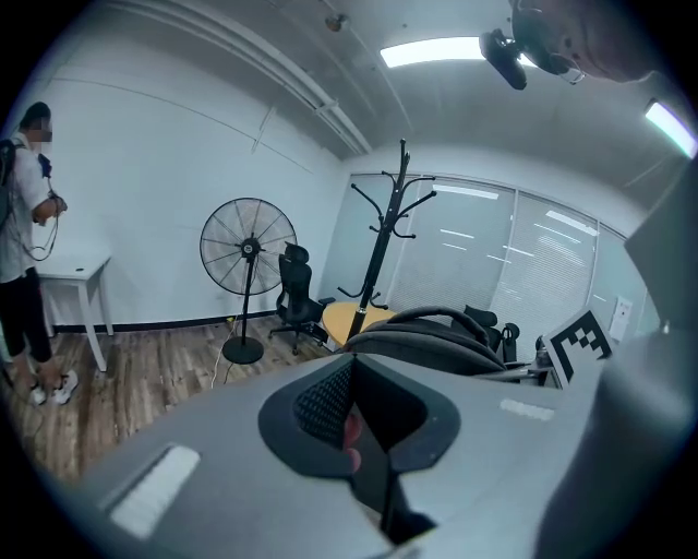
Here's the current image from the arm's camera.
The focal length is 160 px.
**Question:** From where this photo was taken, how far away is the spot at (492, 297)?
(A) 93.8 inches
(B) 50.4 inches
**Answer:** (B) 50.4 inches

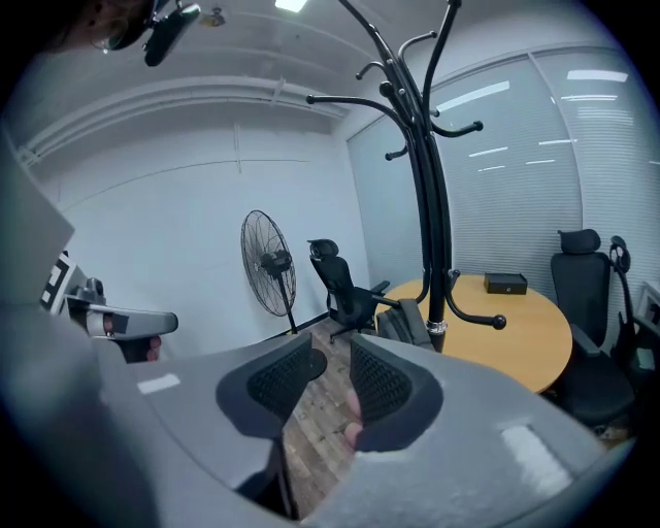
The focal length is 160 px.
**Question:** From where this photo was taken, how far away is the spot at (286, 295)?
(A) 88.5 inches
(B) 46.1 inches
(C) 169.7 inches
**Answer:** (B) 46.1 inches

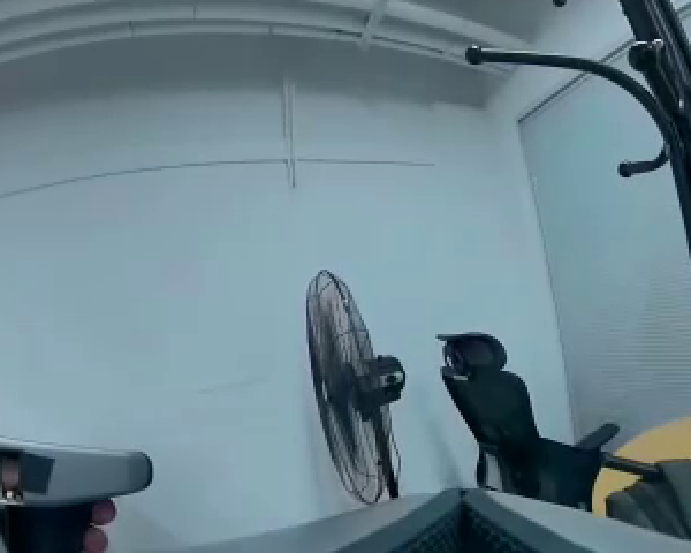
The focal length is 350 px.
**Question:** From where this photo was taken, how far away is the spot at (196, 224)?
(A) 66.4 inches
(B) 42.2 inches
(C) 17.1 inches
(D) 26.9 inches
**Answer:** (A) 66.4 inches

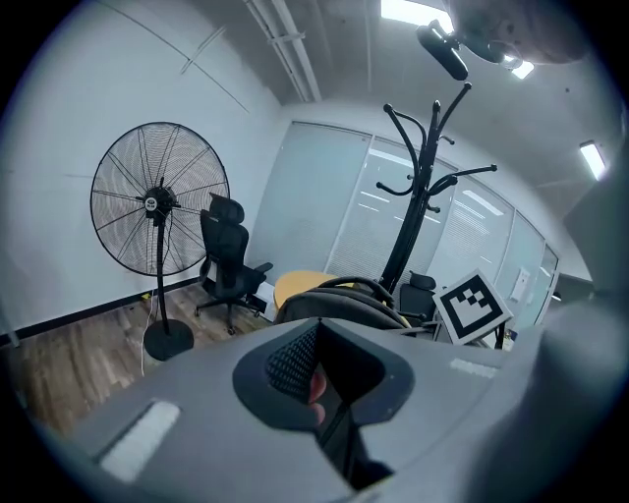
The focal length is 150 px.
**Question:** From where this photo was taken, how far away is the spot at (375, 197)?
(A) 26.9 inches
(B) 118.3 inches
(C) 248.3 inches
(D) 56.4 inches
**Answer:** (D) 56.4 inches

